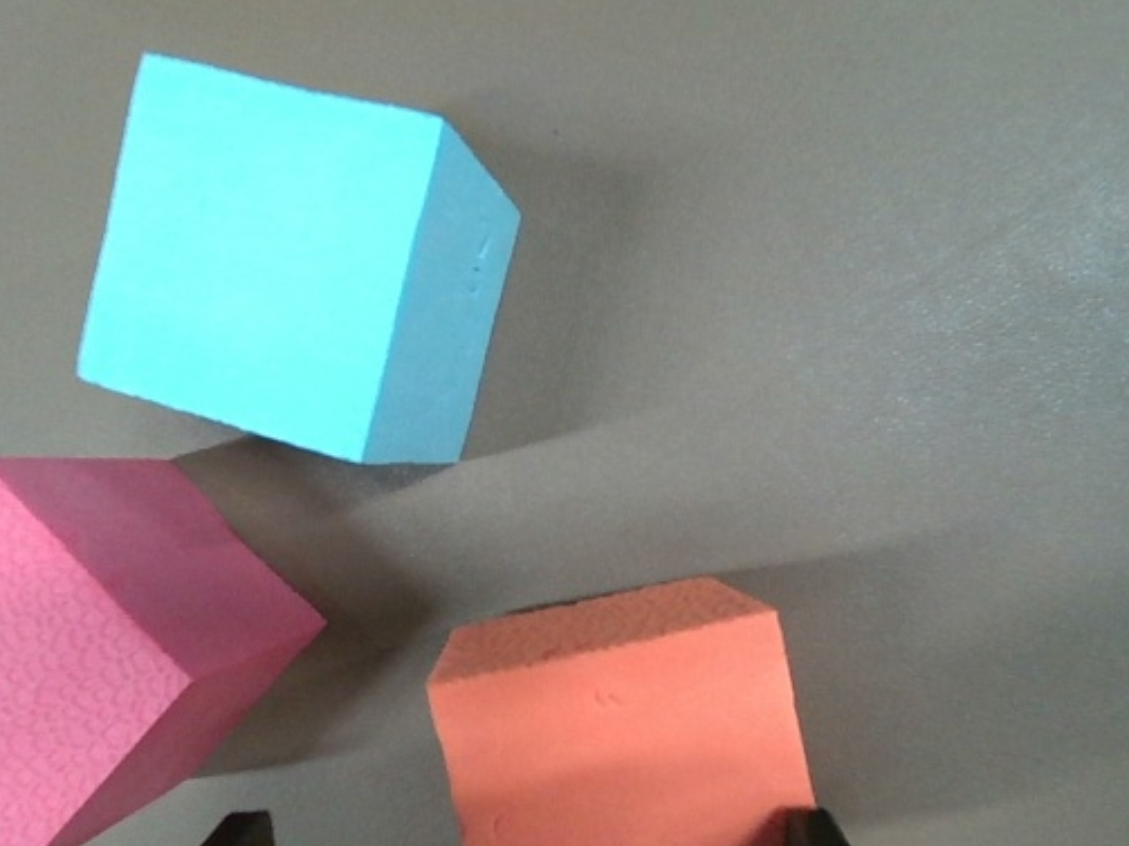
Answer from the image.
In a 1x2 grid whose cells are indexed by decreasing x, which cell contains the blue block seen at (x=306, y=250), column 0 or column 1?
column 1
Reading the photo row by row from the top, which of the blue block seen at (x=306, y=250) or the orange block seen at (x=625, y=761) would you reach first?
the blue block
